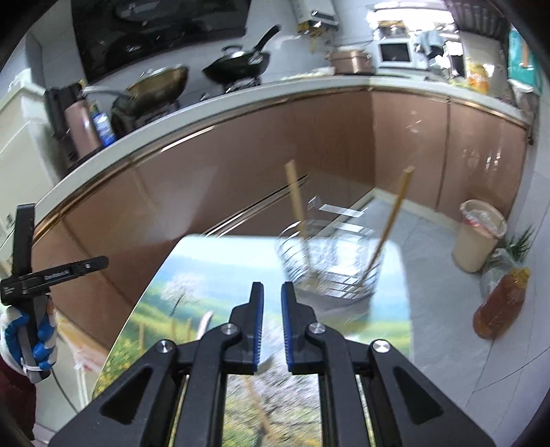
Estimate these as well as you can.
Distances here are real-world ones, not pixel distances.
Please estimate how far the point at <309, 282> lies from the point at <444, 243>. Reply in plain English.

Straight-line distance, the point at <309, 282> to the point at <444, 243>: 1.048 m.

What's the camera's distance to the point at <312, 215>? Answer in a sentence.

The point at <312, 215> sits 0.958 m from the camera.

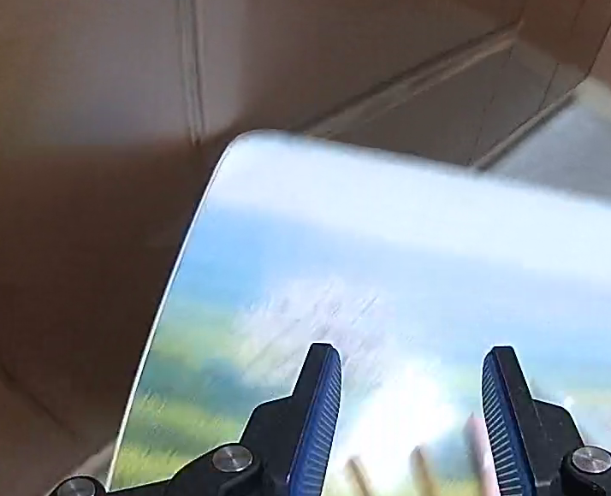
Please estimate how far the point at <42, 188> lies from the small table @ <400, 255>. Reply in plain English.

Straight-line distance, the point at <42, 188> to the small table @ <400, 255>: 0.280 m.

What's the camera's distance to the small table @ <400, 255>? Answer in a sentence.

The small table @ <400, 255> sits 0.399 m from the camera.

